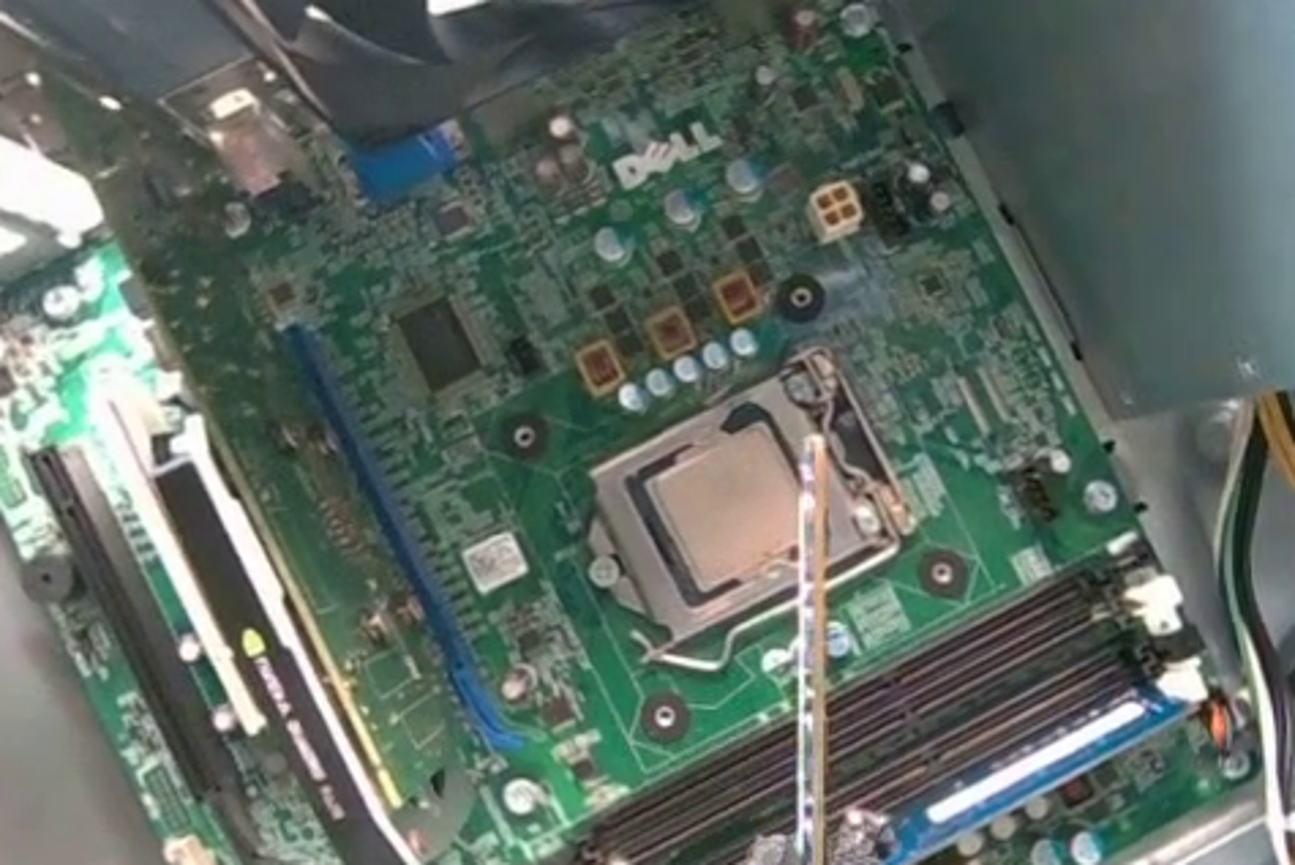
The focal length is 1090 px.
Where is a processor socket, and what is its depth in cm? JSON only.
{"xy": [699, 503], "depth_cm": 25.6}
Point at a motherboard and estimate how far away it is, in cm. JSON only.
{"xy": [388, 462], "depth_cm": 26.0}
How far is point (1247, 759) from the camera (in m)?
0.262
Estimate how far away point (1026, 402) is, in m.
0.265
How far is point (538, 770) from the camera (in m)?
0.258
